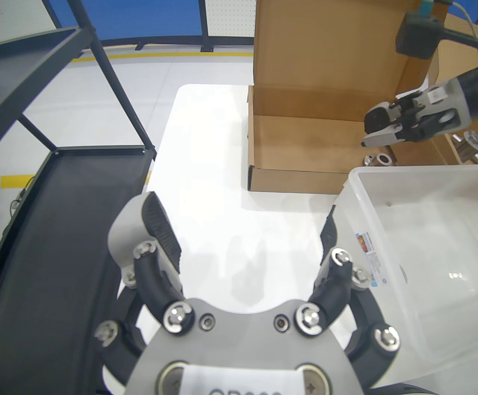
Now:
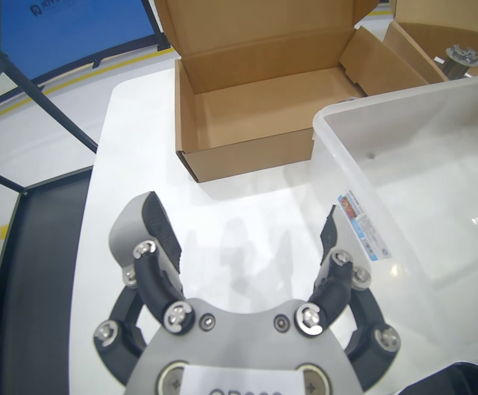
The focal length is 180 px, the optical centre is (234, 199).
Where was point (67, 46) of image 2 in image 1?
[117, 23]
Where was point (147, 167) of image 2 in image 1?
[204, 166]
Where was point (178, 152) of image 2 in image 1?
[250, 166]
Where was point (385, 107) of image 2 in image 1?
[411, 174]
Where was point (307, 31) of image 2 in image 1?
[359, 90]
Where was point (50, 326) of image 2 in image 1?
[59, 284]
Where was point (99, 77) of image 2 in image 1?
[141, 60]
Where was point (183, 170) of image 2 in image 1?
[236, 177]
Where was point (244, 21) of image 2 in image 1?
[313, 70]
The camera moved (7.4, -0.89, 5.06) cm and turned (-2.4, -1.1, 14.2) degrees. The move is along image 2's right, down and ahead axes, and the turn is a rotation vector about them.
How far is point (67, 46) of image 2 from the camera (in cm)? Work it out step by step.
Same point in image 1: (117, 23)
Lens distortion: too large to triangulate
Depth ≈ 162.1 cm
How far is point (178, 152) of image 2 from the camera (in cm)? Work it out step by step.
Same point in image 1: (250, 166)
Lens distortion: small
Corrected for the turn = (250, 166) rotated by (2.4, 1.1, -14.2) degrees = (244, 155)
Parallax in x = 244 - 178 = 66 px
Pixels from centre = 244 - 234 = 10 px
Depth = (focal length · move right - pixels from centre · move ahead) / parallax = (180 · 7.4 - 10 · 5.06) / 66 = (1332 - 50.6) / 66 = 1281.4 / 66 = 19.4 cm
